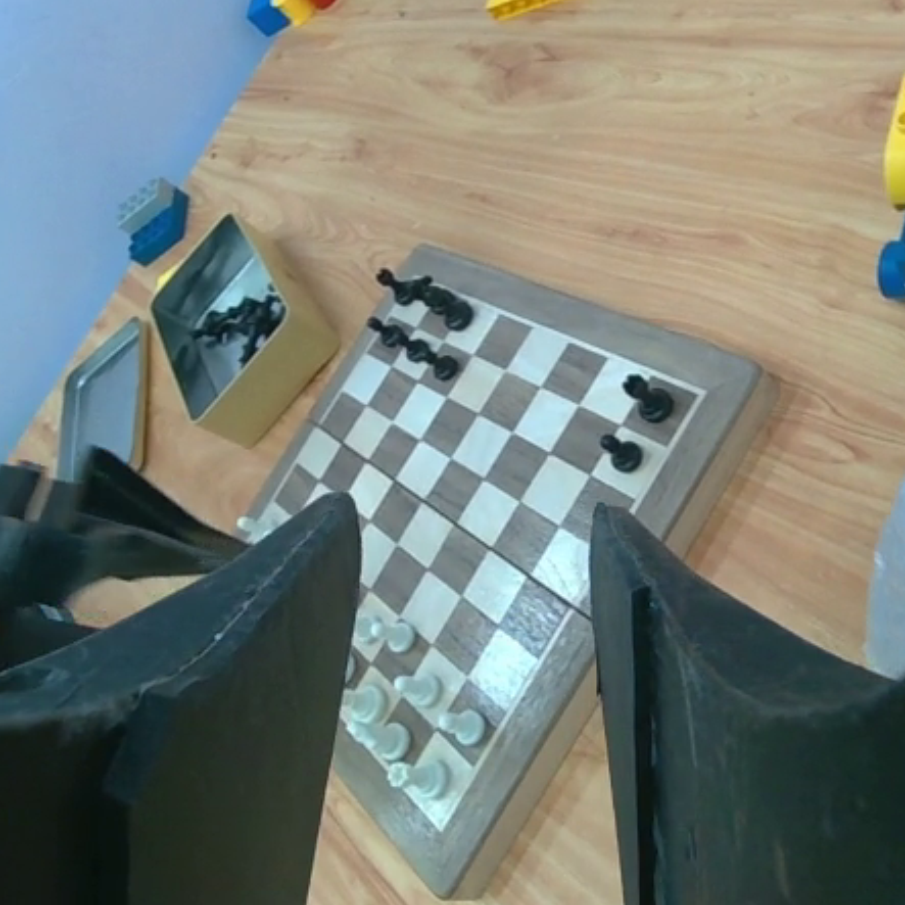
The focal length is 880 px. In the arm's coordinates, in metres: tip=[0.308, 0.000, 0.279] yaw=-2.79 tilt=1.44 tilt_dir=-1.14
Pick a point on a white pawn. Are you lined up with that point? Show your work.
White pawn: at (462, 724)
Going straight down, the gripper lands at: (860, 752)
Error right in the image ≈ -0.175 m
Error up in the image ≈ 0.026 m
Image right, in the arm's axes = (cos(yaw), sin(yaw)) = (cos(-2.79), sin(-2.79)) = (-0.939, -0.344)
Image up, in the arm's axes = (-sin(yaw), cos(yaw)) = (0.344, -0.939)
Move = error right · image right + error up · image up = -0.175 · (-0.939, -0.344) + 0.026 · (0.344, -0.939) = (0.173, 0.036) m
New position = tip + move = (0.308, 0.000) + (0.173, 0.036) = (0.481, 0.036) m
Distance to move = √(0.173² + 0.036²) = 0.177 m
Lined up (within 0.02 m)? 0.177 ≥ 0.02, so no
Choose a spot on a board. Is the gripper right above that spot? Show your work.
Board: at (468, 466)
Going straight down, the gripper lands at: (860, 752)
Error right in the image ≈ -0.176 m
Error up in the image ≈ 0.166 m
Image right, in the arm's axes = (cos(yaw), sin(yaw)) = (cos(-2.79), sin(-2.79)) = (-0.939, -0.344)
Image up, in the arm's axes = (-sin(yaw), cos(yaw)) = (0.344, -0.939)
Move = error right · image right + error up · image up = -0.176 · (-0.939, -0.344) + 0.166 · (0.344, -0.939) = (0.222, -0.095) m
New position = tip + move = (0.308, 0.000) + (0.222, -0.095) = (0.530, -0.095) m
Distance to move = √(0.222² + (-0.095)²) = 0.241 m
Lined up (within 0.02 m)? 0.241 ≥ 0.02, so no
